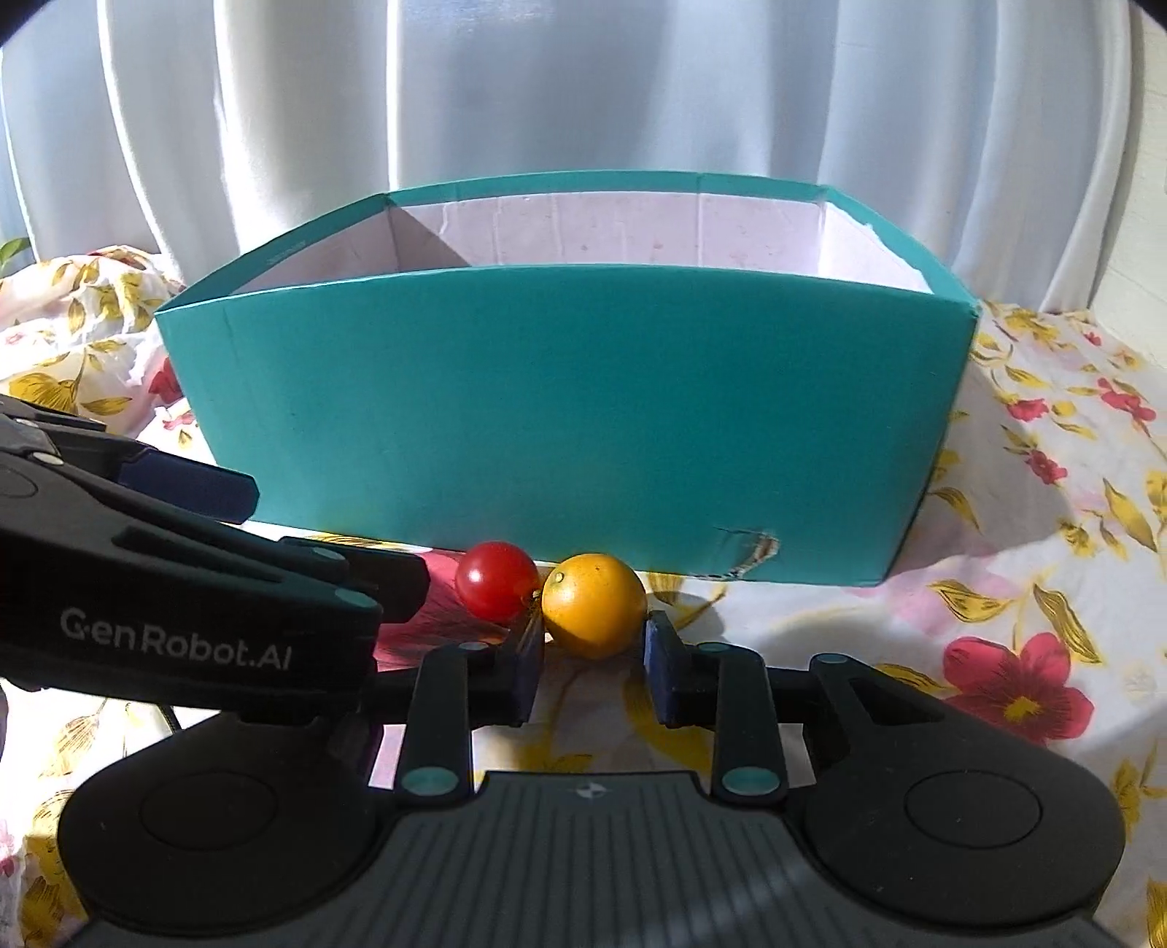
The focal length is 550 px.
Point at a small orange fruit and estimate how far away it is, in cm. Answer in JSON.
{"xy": [593, 600], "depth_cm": 13.1}
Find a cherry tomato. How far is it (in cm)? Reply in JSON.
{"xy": [496, 580], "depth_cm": 16.5}
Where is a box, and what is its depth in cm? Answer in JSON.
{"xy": [662, 370], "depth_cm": 13.8}
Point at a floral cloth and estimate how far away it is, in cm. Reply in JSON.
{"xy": [1022, 600], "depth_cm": 16.1}
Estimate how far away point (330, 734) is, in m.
0.066
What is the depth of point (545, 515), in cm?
18.0
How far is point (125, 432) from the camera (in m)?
0.308
